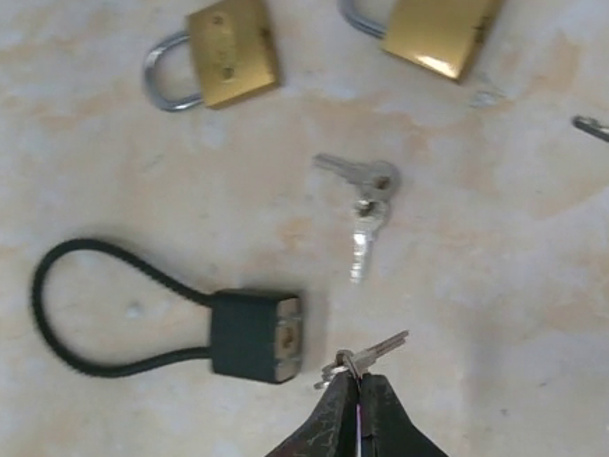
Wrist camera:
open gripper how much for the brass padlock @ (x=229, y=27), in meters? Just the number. 0.037
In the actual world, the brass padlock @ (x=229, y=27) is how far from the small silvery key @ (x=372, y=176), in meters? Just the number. 0.078
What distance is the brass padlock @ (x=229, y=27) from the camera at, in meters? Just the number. 0.224
